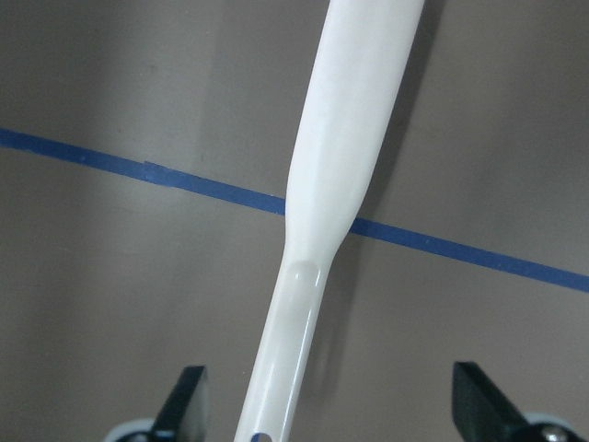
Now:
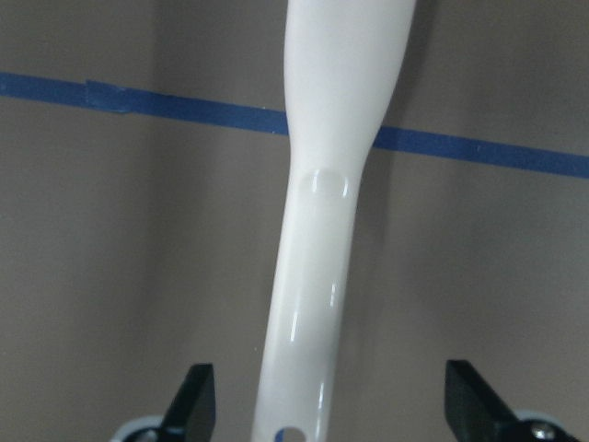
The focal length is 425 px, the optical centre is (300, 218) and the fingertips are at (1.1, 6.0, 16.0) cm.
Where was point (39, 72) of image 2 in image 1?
[111, 151]
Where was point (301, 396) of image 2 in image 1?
[272, 411]
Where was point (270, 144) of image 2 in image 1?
[273, 221]
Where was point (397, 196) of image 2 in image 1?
[363, 269]
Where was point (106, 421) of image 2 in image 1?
[105, 420]
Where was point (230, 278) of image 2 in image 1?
[232, 318]
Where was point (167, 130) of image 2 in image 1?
[199, 203]
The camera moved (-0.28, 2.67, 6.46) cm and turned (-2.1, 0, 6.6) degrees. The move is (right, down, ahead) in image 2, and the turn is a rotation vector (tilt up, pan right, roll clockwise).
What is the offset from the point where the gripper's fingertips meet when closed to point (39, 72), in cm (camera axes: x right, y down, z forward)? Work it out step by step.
Same point in image 1: (111, 151)
Lens distortion: small
Without the rotation = (111, 151) rotated by (2.1, 0, -6.6) degrees = (103, 157)
Shift in y = 157 - 72 = 85 px
Pixels from centre = 157 - 218 = -61 px
Depth = (focal length * move down - pixels from centre * move ahead) / shift = (425 * 2.67 - (-61) * 6.46) / 85 = (1134.75 - (-394.06)) / 85 = 1528.81 / 85 = 18.0 cm
Right of the camera = (x - centre x) * depth / focal length = (39 - 300) * 18.0 / 425 = -11.1 cm
Down from the camera = (y - centre y) * depth / focal length = (72 - 218) * 18.0 / 425 = -6.2 cm
Offset = (right, down, depth) - fingertips = (-11.1, -6.2, 18.0) - (1.1, 6.0, 16.0) = (-12.2, -12.2, 2.0) cm
Between the fingers? no
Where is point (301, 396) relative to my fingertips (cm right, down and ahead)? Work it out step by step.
Same point in image 1: (272, 411)
Lens distortion: small
Without the rotation = (272, 411) rotated by (2.1, 0, -6.6) degrees = (294, 394)
Shift in x = 294 - 301 = -7 px, too small to triangulate
Depth ~ 13.0 cm
Right of the camera = (x - centre x) * depth / focal length = (301 - 300) * 13.0 / 425 = 0.0 cm
Down from the camera = (y - centre y) * depth / focal length = (396 - 218) * 13.0 / 425 = 5.4 cm
Offset = (right, down, depth) - fingertips = (0.0, 5.4, 13.0) - (1.1, 6.0, 16.0) = (-1.1, -0.6, -3.0) cm
Between the fingers? maybe
